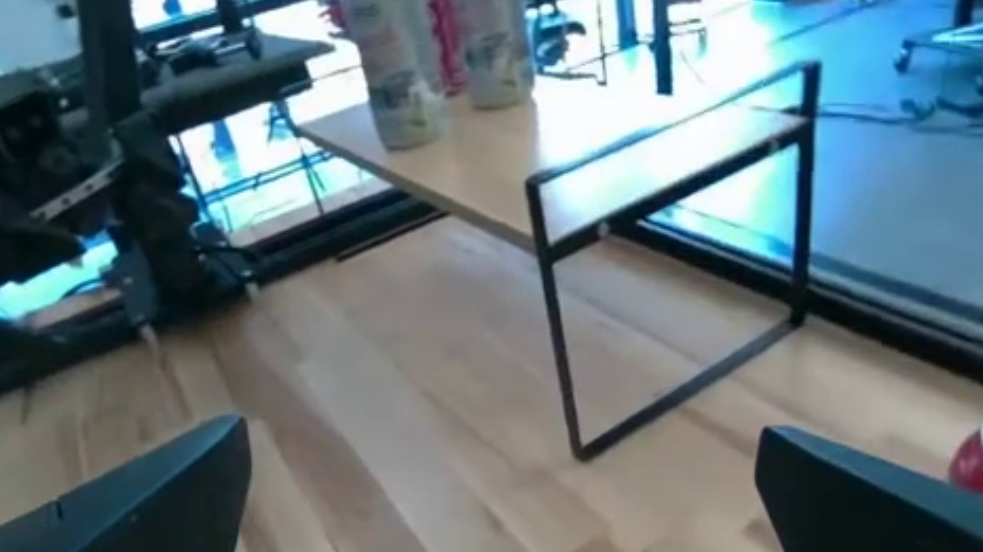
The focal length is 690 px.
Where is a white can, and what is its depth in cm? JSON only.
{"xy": [387, 17], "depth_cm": 46.6}
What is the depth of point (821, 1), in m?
4.30
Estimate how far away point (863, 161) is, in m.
2.63
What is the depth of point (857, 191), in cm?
243.8
